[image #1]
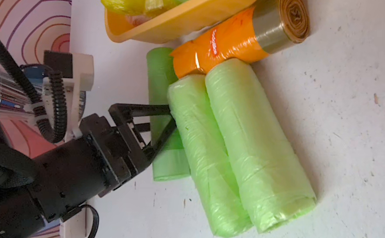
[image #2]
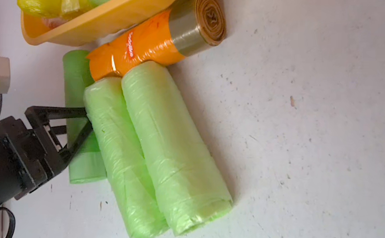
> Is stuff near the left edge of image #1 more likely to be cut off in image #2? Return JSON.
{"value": "yes"}
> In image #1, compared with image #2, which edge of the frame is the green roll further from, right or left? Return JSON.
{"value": "left"}
